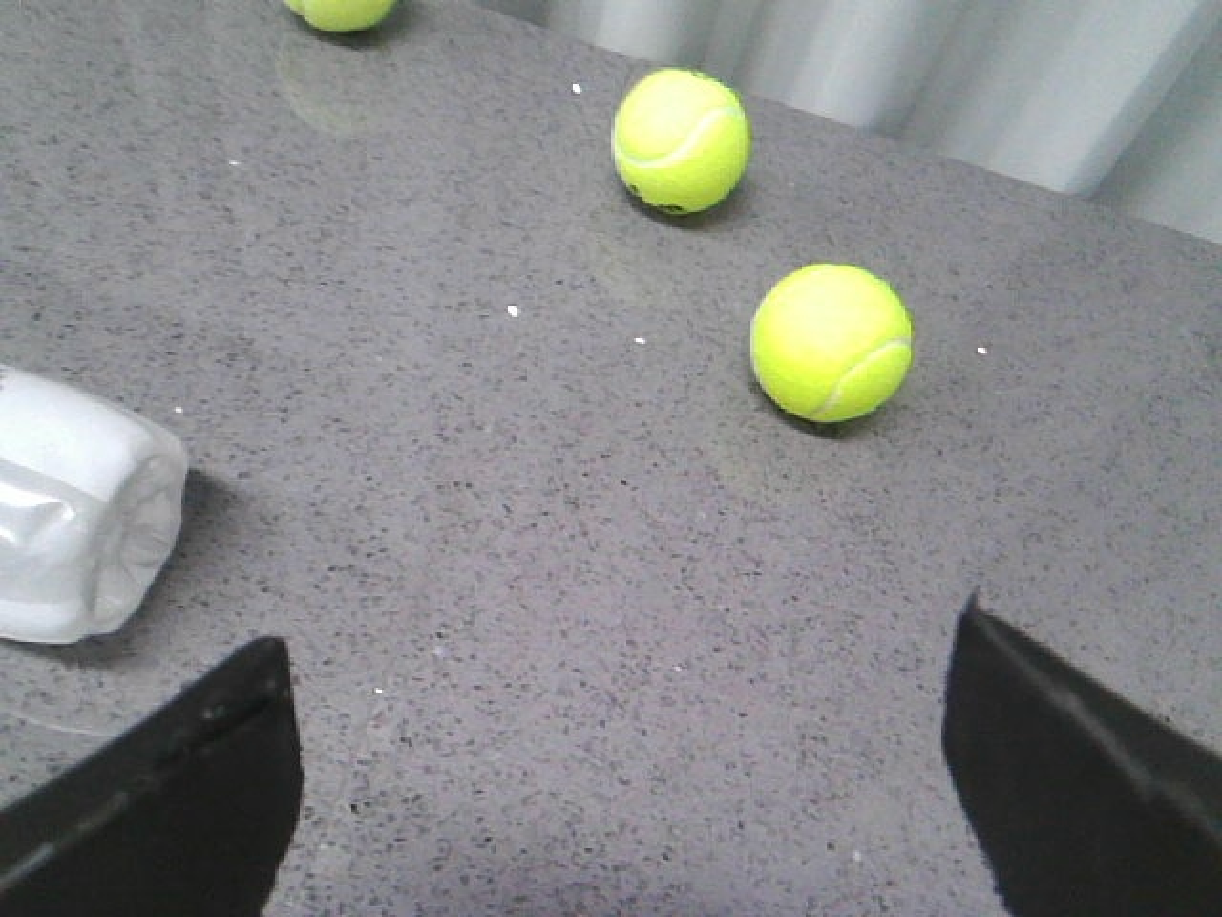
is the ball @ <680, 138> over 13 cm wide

No

